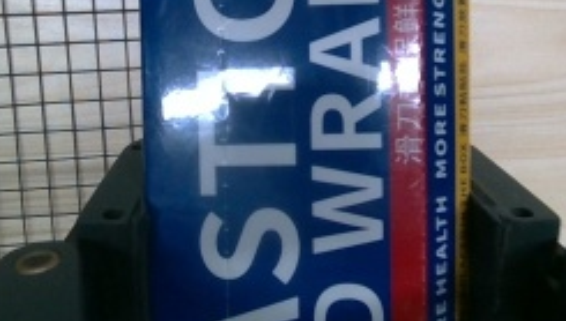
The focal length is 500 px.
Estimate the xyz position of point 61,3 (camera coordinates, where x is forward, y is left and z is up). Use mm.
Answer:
(211, 98, 69)

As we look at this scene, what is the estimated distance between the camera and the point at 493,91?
0.253m

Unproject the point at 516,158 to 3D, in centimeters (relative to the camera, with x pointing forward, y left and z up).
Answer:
(26.2, -11.7, 0.1)

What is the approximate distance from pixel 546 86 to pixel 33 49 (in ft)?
0.806

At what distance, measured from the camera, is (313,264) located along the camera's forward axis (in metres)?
0.068

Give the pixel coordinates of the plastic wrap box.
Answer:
[301, 148]

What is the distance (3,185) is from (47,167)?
2.2 cm

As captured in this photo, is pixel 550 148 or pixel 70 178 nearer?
pixel 70 178

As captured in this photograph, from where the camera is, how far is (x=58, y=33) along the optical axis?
0.213m

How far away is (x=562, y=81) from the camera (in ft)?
0.848

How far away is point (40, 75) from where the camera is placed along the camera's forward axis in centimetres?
21.5

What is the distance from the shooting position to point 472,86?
0.251m

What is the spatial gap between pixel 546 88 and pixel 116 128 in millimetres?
211

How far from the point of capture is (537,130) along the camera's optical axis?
26.1cm

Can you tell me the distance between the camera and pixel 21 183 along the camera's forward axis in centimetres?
22.2

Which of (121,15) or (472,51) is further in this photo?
(472,51)

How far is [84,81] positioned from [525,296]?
199 millimetres

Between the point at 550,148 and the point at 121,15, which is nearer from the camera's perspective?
the point at 121,15
